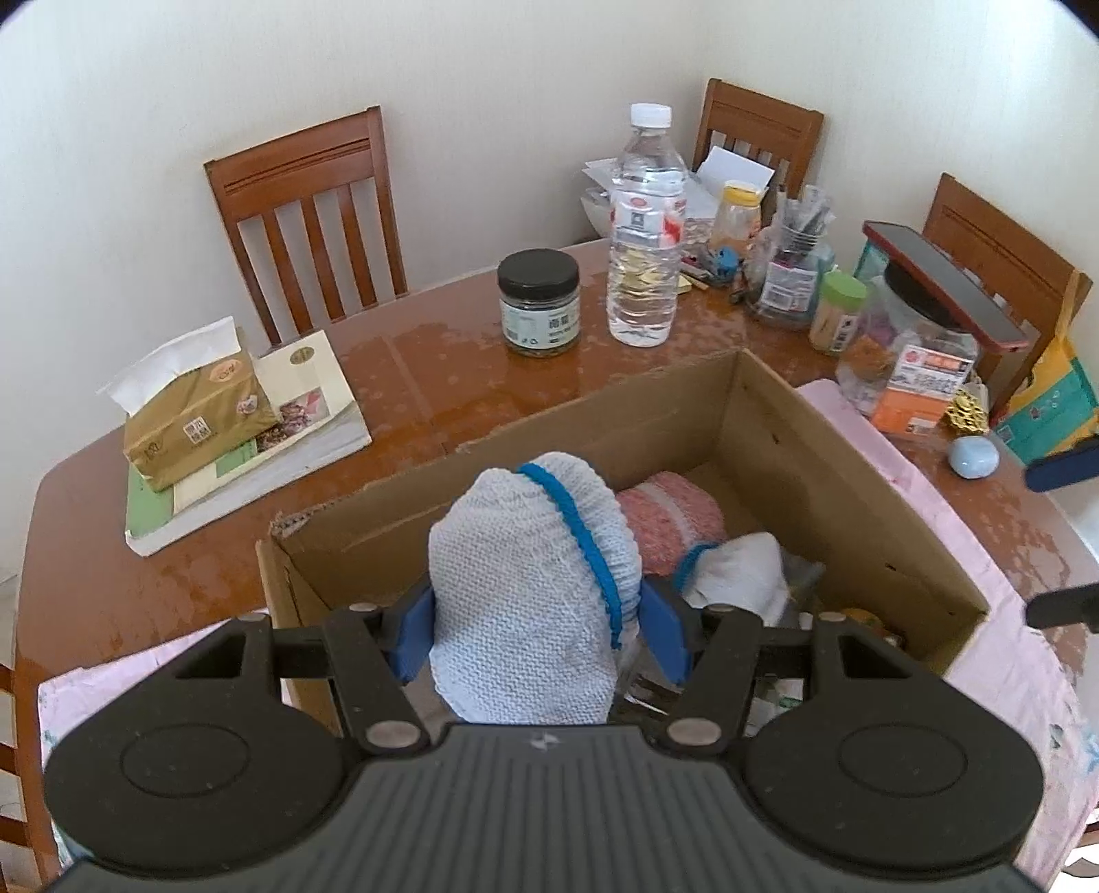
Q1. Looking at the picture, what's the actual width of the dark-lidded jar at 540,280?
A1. 2.7 inches.

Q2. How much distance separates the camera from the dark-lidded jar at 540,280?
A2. 15.9 inches.

